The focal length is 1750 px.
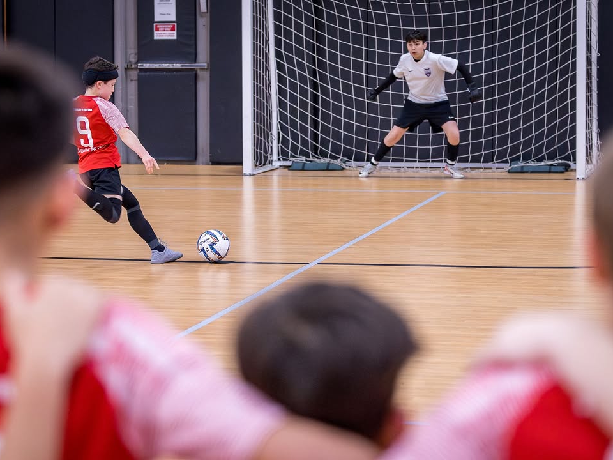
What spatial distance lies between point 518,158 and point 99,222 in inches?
387

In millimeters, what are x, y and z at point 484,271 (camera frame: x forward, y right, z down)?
(8460, 864, 199)

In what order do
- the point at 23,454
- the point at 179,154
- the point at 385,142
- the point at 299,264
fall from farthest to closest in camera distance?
the point at 179,154 → the point at 385,142 → the point at 299,264 → the point at 23,454

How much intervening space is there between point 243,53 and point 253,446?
1743cm

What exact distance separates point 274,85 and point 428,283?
1332 cm

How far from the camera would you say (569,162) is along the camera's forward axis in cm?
2050

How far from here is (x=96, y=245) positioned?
10.4m

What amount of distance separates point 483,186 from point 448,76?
4546mm

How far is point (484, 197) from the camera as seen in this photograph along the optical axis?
15.1m

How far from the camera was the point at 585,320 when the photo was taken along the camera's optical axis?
1357 millimetres

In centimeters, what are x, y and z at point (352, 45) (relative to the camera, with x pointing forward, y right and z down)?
(2181, 58, -230)

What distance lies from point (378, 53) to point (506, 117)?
1796 millimetres

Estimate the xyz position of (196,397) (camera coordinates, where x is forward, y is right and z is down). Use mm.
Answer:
(1350, -85, 129)

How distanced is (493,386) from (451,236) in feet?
30.7

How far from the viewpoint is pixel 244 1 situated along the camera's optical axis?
59.4 feet

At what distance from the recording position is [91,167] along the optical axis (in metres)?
9.70

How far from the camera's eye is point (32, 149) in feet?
4.35

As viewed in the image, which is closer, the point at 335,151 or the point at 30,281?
the point at 30,281

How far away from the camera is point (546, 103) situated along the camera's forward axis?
21.0 metres

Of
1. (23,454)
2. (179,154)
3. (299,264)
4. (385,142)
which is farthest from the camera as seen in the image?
(179,154)

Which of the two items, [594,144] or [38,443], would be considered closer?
[38,443]

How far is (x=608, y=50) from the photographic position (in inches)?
816

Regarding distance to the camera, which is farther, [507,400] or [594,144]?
[594,144]
